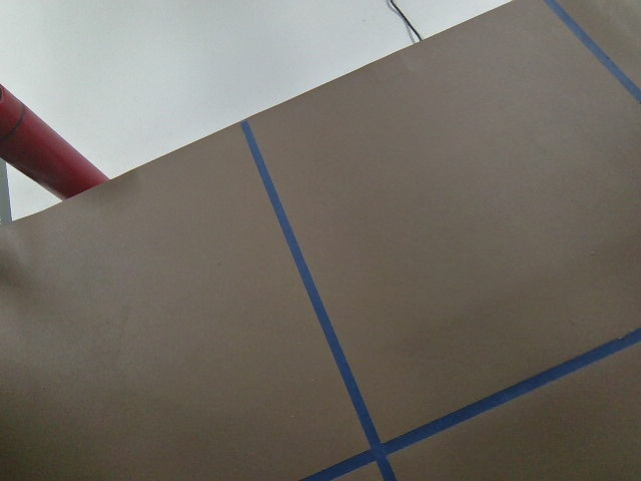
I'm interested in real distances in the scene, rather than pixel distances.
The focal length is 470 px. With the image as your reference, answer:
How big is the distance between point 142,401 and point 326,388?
0.604 feet

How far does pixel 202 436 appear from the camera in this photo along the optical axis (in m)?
0.437

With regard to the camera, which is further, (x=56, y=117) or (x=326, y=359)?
(x=56, y=117)

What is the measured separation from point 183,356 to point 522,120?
0.437m

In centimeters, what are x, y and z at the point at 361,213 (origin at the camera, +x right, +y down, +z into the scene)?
(4.3, -3.1, 49.8)

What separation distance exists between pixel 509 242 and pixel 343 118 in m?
0.234

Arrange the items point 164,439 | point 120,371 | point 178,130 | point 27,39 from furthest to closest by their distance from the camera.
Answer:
point 27,39
point 178,130
point 120,371
point 164,439

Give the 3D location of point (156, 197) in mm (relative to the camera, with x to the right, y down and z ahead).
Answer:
(-194, -53, 551)

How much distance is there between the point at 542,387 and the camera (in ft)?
1.322

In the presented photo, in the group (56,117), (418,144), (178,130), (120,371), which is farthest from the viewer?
(56,117)

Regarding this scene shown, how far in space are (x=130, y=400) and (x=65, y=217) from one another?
0.243m

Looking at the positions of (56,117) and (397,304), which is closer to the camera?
(397,304)

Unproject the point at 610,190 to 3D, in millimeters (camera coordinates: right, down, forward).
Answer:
(286, -52, 460)

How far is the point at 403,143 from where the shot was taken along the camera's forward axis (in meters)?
0.522

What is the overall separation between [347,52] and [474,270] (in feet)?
1.431

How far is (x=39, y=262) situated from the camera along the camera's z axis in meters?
0.545

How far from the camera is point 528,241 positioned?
455 millimetres

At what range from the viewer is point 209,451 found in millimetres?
431

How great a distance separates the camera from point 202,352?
1.540 feet

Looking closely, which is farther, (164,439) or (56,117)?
(56,117)

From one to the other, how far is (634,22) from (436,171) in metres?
0.297

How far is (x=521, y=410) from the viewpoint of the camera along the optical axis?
39.9cm

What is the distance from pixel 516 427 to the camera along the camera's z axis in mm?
395
